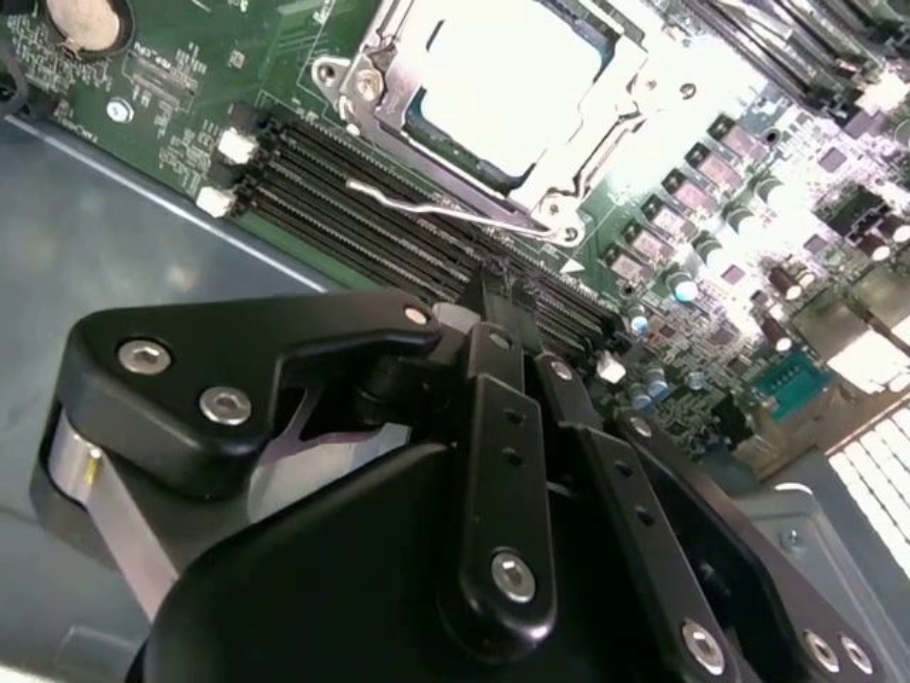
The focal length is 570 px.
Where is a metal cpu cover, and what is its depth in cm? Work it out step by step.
Position in the image: (475, 78)
Edges: (369, 28), (613, 147)
Apparent size = √((613 − 369)² + (147 − 28)²) = 271 px
Actual size ≈ 8.0 cm
Depth = focal length × actual size / apparent size = 570 × 8.0 / 271 = 16.8 cm
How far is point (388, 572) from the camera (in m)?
0.06
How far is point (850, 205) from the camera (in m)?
0.18
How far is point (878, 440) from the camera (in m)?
0.19
